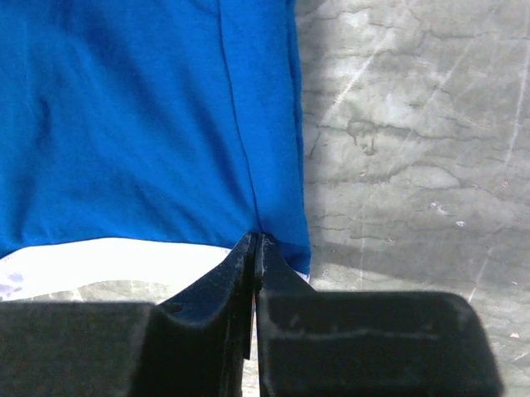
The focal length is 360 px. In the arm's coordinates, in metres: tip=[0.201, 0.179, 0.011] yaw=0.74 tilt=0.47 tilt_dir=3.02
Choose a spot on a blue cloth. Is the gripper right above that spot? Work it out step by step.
Blue cloth: pixel (109, 109)
Going straight down, the gripper lands at: (259, 241)
Gap right in the picture ≈ -0.056 m
Gap up in the picture ≈ 0.053 m
Picture right, in the arm's axes = (cos(yaw), sin(yaw)) = (cos(0.74), sin(0.74)) = (0.738, 0.674)
Picture up, in the arm's axes = (-sin(yaw), cos(yaw)) = (-0.674, 0.738)
Move = gap right × picture right + gap up × picture up = -0.056 × (0.738, 0.674) + 0.053 × (-0.674, 0.738) = (-0.077, 0.001) m
Target = tip + move = (0.201, 0.179) + (-0.077, 0.001) = (0.124, 0.180) m
Distance to move = √((-0.077)² + 0.001²) = 0.077 m
Lined up (within 0.02 m)? 0.077 ≥ 0.02, so no
